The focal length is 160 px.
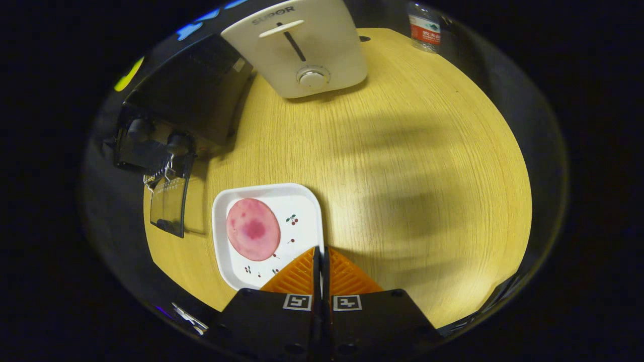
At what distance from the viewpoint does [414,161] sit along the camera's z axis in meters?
0.14

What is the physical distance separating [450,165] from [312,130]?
0.16 m

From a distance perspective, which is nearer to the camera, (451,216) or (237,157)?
(451,216)

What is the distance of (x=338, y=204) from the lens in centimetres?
15.0

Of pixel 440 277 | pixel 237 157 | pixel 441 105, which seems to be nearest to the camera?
pixel 440 277

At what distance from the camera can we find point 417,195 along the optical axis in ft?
0.42

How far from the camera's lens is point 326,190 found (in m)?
0.16

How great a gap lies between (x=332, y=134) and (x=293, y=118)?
0.07 m

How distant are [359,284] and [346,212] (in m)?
0.08

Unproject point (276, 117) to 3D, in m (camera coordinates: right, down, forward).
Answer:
(-0.071, -0.107, 0.204)

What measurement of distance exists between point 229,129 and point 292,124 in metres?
0.14

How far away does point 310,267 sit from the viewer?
107 millimetres

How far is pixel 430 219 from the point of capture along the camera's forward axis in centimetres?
12.1

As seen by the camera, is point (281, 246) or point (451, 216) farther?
point (281, 246)

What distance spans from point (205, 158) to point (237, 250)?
0.20 metres

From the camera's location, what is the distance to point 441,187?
12.3 centimetres

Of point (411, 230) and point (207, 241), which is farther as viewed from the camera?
point (207, 241)

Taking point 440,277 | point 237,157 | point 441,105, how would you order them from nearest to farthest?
point 440,277 < point 441,105 < point 237,157

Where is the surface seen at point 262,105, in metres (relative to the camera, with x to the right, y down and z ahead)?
(-0.106, -0.147, 0.224)

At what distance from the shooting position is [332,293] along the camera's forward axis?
74 mm

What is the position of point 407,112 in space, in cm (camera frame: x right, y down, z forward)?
(9.4, -9.4, 15.4)

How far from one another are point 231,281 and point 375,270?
182 millimetres

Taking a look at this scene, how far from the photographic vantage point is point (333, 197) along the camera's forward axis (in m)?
0.15
